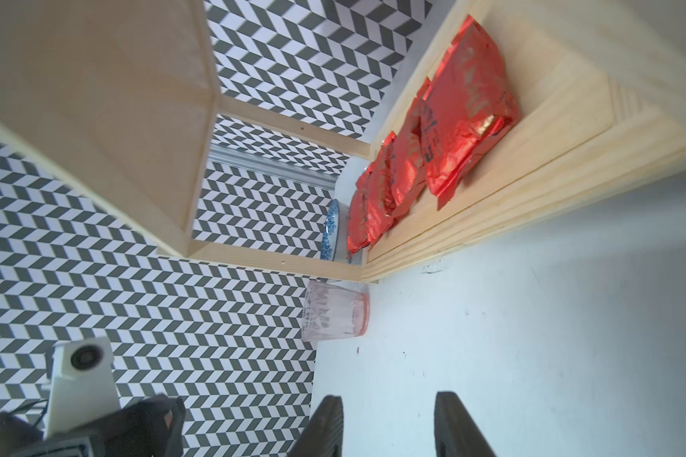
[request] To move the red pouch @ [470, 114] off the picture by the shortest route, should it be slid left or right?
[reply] Right.
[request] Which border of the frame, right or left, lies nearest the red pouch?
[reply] Right.
